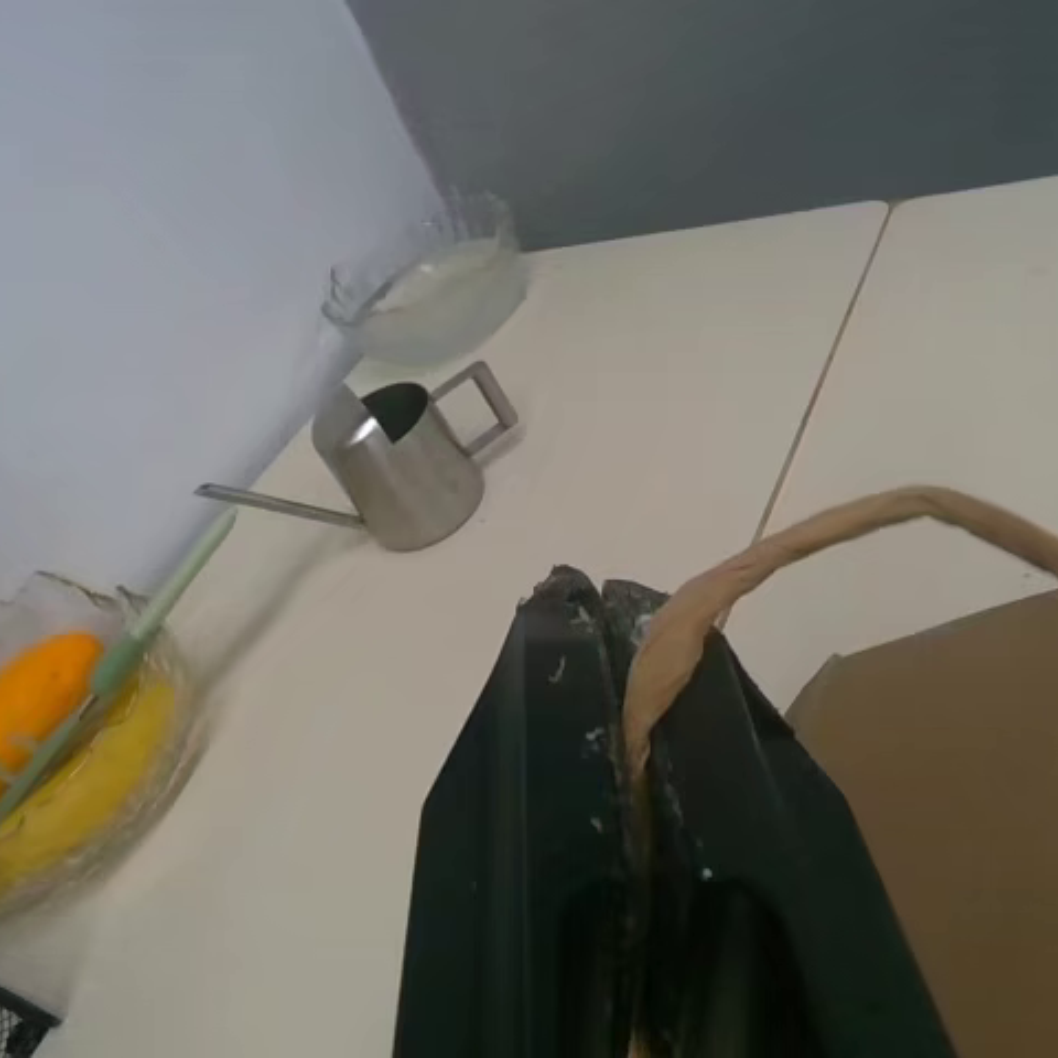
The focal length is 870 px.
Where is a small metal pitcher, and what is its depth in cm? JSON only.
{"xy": [386, 441], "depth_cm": 46.5}
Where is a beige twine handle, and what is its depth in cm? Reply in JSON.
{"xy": [671, 671], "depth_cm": 6.8}
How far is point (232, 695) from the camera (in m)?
0.485
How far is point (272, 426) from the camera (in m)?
0.693
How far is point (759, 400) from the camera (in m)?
0.471
